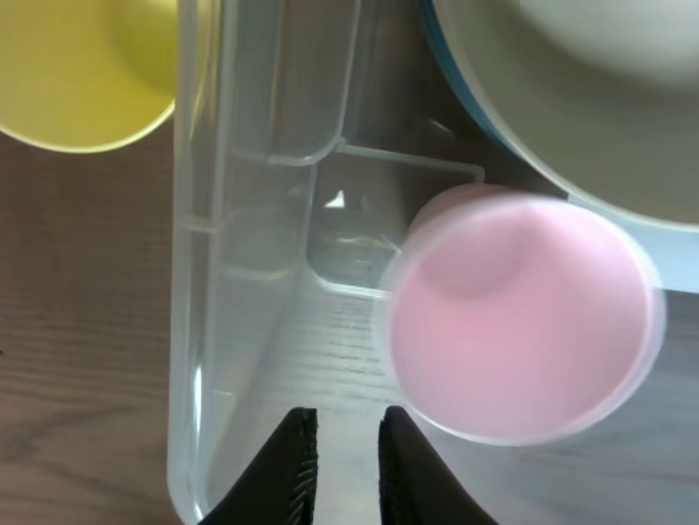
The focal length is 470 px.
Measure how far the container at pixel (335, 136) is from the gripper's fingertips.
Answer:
About 14.6 centimeters.
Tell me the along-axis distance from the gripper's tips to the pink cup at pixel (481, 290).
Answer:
About 11.2 centimeters.
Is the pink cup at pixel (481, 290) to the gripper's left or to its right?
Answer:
Right.
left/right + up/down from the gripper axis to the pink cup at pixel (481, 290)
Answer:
Right 6.4 centimeters / down 3.1 centimeters.
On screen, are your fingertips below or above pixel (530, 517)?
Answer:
Above.
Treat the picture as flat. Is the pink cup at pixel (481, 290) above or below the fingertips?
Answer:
Above.
